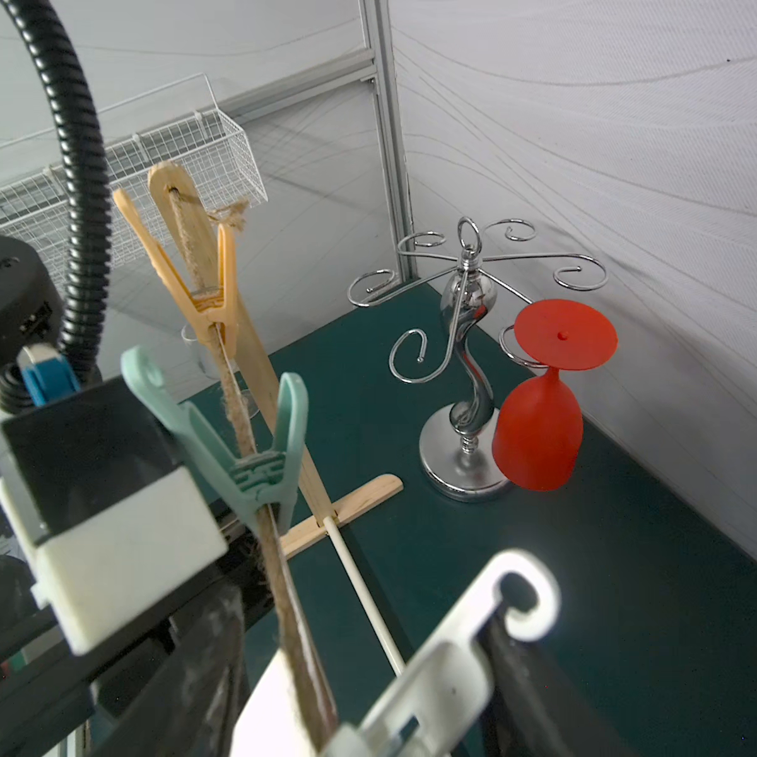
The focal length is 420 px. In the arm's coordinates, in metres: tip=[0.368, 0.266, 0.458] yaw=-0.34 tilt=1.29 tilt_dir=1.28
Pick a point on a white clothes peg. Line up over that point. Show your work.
White clothes peg: pixel (451, 648)
Where the gripper would land: below the picture
Error right in the picture ≈ 0.020 m
Error up in the picture ≈ -0.011 m, ignoring height (the point only appears above the landing spot because of the viewpoint)
Picture right, in the arm's axes = (cos(yaw), sin(yaw)) = (cos(-0.34), sin(-0.34)) = (0.943, -0.333)
Picture up, in the arm's axes = (-sin(yaw), cos(yaw)) = (0.333, 0.943)
Move = error right · picture right + error up · picture up = 0.020 · (0.943, -0.333) + (-0.011) · (0.333, 0.943) = (0.015, -0.017) m
Goal = tip + move = (0.368, 0.266) + (0.015, -0.017) = (0.383, 0.249) m
Length of the move = √(0.015² + (-0.017)²) = 0.023 m
Lined up before the move (within 0.02 m)? 0.023 ≥ 0.02, so no
